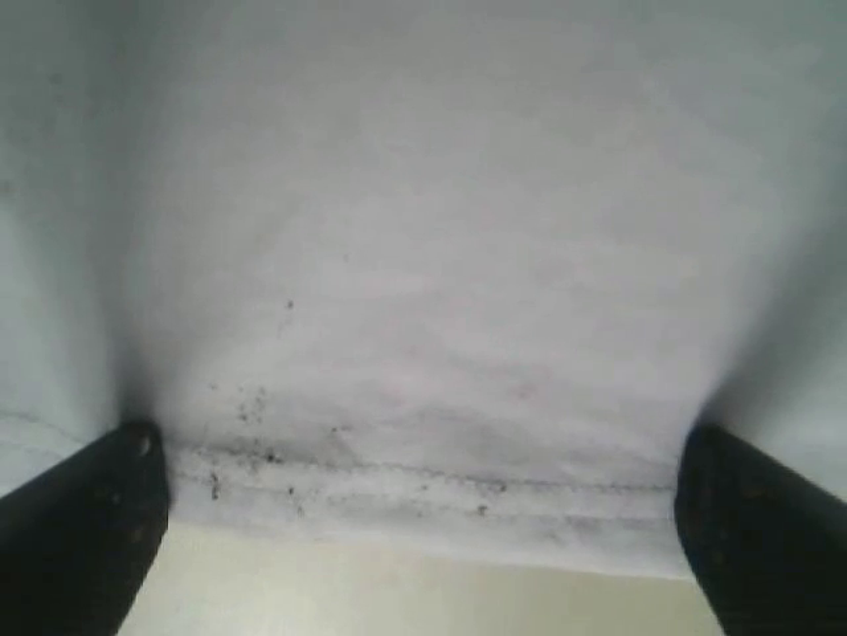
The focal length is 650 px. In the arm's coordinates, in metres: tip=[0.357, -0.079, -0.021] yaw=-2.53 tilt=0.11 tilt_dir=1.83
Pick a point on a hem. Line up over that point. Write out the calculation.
Hem: pixel (424, 496)
Going straight down, the gripper lands at: (418, 465)
Gap right in the image ~ 0.001 m
Gap up in the image ~ -0.003 m
Image right, in the arm's axes = (cos(yaw), sin(yaw)) = (cos(-2.53), sin(-2.53)) = (-0.819, -0.574)
Image up, in the arm's axes = (-sin(yaw), cos(yaw)) = (0.574, -0.819)
Move = gap right * image right + gap up * image up = 0.001 * (-0.819, -0.574) + (-0.003) * (0.574, -0.819) = (-0.003, 0.002) m
New position = tip + move = (0.357, -0.079) + (-0.003, 0.002) = (0.354, -0.077) m
Distance to move = sqrt((-0.003)**2 + 0.002**2) = 0.004 m
Lined up before moving (within 0.02 m)? 0.004 < 0.02, so yes
